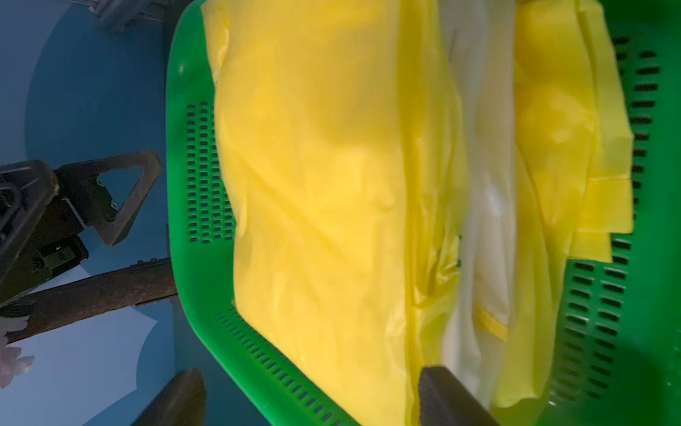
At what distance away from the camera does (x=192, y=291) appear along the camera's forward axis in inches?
12.24

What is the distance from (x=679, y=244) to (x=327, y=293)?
0.489 feet

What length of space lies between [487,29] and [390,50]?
45mm

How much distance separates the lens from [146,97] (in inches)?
22.28

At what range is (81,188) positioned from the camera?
0.227 m

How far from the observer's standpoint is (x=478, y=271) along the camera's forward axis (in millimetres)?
154

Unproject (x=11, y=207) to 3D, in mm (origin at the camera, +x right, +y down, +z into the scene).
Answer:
(-145, -2, 132)

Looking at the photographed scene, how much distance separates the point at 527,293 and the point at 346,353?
3.40 inches

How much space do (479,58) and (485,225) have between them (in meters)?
0.062

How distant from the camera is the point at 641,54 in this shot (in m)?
0.161

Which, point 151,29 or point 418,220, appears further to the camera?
point 151,29

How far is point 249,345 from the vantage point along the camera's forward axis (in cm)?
26.1

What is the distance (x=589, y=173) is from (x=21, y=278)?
0.979ft

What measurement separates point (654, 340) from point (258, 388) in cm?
21.1

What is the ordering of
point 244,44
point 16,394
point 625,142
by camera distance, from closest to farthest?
point 625,142, point 244,44, point 16,394

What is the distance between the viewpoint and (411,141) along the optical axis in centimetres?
12.6

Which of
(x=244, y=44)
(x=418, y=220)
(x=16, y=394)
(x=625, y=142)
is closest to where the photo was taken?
(x=418, y=220)

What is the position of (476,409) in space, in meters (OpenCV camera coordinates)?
(0.030, 0.041, 0.082)

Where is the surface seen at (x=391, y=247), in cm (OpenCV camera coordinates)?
(1.8, 1.2, 13.5)

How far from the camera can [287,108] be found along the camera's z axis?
0.167 metres

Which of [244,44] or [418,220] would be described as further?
[244,44]

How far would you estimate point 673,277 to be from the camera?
0.527ft

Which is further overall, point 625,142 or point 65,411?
point 65,411
